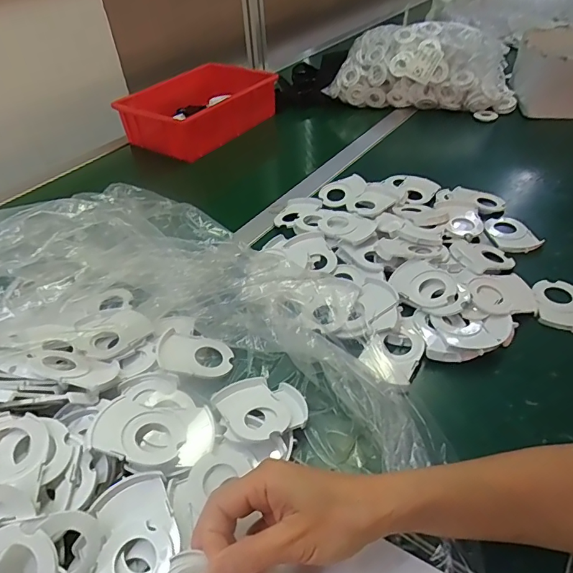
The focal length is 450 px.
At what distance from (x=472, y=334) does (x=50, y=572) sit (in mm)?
417

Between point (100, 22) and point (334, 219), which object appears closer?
point (334, 219)

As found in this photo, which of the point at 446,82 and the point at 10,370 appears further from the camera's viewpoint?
the point at 446,82

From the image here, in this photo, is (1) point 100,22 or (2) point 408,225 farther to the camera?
(1) point 100,22

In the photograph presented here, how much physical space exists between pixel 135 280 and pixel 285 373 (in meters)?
0.188

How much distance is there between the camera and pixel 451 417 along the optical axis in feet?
1.334

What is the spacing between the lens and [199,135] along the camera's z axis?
813 millimetres

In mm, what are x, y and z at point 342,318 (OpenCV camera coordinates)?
(61, 35, 485)

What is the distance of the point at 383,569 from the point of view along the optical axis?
0.321 meters

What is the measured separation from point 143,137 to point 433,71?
56.9cm

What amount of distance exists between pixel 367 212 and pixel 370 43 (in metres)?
0.480

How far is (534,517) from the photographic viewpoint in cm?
30.3

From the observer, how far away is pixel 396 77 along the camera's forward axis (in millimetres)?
883

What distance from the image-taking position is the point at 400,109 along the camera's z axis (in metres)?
0.912

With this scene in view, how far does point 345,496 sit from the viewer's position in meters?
0.285

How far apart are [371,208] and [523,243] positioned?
20.5 cm

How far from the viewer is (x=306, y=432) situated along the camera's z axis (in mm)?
401

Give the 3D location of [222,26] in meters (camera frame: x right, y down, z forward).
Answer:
(-0.212, -0.858, 1.469)

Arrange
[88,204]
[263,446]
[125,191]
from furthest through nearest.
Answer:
[125,191]
[88,204]
[263,446]

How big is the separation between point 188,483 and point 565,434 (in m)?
0.333

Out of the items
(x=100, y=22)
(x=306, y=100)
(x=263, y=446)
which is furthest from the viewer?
(x=100, y=22)

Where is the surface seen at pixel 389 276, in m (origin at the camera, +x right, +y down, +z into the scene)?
(0.126, -0.012, 0.544)

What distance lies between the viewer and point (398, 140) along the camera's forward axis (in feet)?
3.187
